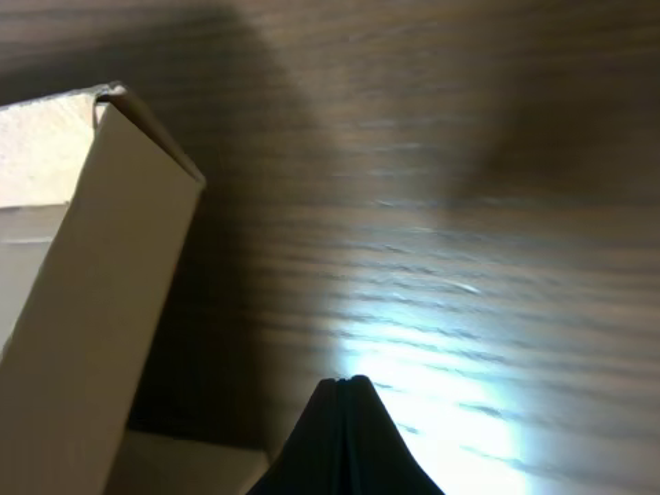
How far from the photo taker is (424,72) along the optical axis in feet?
0.405

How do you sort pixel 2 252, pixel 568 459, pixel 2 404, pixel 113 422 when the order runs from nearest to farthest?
1. pixel 2 404
2. pixel 113 422
3. pixel 568 459
4. pixel 2 252

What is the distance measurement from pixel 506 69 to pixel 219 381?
0.149 m

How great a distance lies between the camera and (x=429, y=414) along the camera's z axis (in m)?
0.147

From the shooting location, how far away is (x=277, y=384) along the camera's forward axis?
0.551 ft

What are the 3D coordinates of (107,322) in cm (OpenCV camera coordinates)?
(-5.4, 1.8, 10.9)

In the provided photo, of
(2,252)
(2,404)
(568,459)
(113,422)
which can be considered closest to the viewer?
(2,404)

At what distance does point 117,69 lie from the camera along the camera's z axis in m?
0.163

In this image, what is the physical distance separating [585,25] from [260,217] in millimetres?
108

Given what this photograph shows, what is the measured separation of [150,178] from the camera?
121 millimetres

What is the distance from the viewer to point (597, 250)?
4.59 inches

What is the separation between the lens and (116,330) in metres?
0.112

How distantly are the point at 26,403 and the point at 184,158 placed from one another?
0.244 feet

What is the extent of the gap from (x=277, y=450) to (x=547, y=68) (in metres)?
0.160

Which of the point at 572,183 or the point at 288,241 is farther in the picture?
the point at 288,241

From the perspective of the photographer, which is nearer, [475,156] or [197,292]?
[475,156]

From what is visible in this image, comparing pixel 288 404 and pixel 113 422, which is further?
pixel 288 404

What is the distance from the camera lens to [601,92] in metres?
0.108

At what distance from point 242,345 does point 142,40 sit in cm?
11.5

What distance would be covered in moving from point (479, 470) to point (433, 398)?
2.9 cm

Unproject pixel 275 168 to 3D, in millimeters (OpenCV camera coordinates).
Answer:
(-18, -26, 148)

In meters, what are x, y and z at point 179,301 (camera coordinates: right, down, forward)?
(-0.059, 0.021, 0.177)

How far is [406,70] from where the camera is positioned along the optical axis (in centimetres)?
12.5
